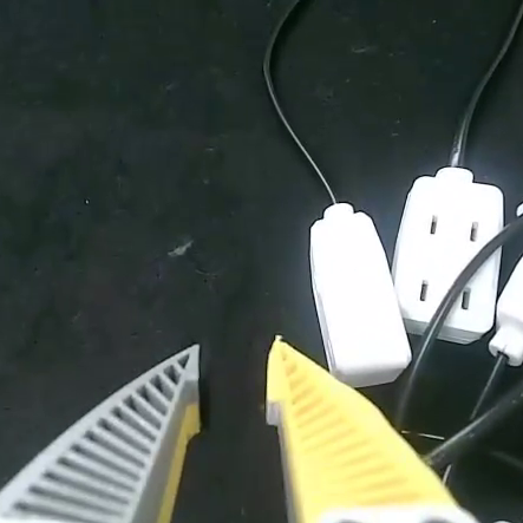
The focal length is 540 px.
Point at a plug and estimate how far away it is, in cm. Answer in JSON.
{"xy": [367, 348], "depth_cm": 14.2}
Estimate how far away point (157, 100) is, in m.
0.203
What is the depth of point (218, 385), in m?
0.168
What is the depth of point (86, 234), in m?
0.189
